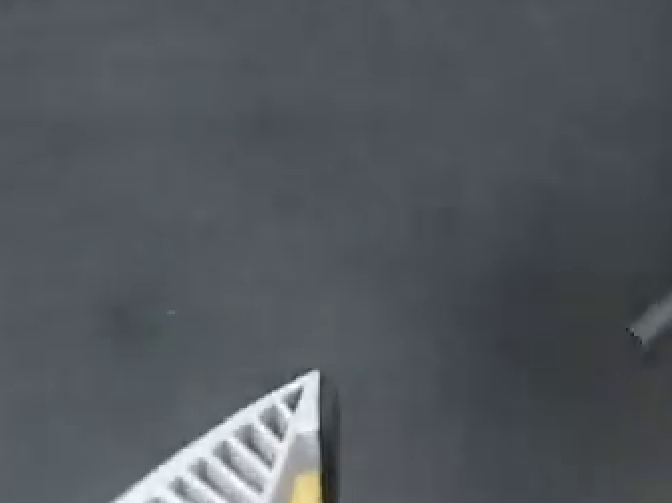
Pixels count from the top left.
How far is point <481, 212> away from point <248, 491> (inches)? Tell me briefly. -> Somewhere around 3.4 inches.
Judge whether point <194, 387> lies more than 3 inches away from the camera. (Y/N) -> Y
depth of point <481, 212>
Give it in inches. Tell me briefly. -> 6.9 inches, roughly.
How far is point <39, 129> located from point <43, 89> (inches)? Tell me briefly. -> About 0.3 inches.
